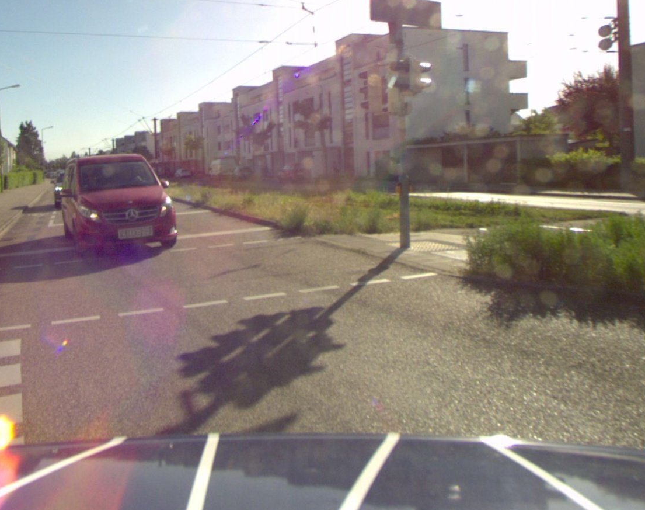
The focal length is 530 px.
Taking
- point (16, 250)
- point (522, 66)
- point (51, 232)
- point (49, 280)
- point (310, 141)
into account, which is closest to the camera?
point (49, 280)

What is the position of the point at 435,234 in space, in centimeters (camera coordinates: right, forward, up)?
(233, 1262, 52)

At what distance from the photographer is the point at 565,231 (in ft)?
44.2

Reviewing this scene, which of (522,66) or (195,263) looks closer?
(195,263)

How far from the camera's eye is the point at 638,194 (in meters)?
24.0

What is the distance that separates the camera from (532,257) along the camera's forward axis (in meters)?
6.59

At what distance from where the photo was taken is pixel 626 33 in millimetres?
23330

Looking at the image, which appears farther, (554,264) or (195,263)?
(195,263)

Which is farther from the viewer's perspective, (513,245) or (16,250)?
(16,250)

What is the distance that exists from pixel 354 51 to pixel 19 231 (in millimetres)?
39201

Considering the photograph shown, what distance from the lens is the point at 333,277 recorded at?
8.02m

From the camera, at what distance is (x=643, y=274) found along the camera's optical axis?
5.73 meters

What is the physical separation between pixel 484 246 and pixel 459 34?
44.4m

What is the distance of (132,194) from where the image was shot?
9.61 m

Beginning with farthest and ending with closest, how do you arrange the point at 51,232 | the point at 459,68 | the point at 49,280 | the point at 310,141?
the point at 310,141, the point at 459,68, the point at 51,232, the point at 49,280

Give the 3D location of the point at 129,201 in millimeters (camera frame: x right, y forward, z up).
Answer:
(-3600, 9305, 934)

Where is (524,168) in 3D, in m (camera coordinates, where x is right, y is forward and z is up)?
(9.69, 29.02, 4.51)

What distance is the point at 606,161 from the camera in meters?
25.8

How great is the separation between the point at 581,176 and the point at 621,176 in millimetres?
1744

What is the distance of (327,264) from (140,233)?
3.31 metres

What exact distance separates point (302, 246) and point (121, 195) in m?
3.68

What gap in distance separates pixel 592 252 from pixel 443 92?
136 feet

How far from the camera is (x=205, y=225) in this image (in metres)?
14.4
